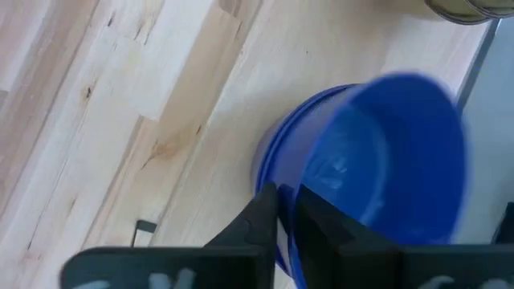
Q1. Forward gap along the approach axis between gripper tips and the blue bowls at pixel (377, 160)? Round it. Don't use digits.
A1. Five centimetres.

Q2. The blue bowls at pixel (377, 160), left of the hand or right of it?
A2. Right.

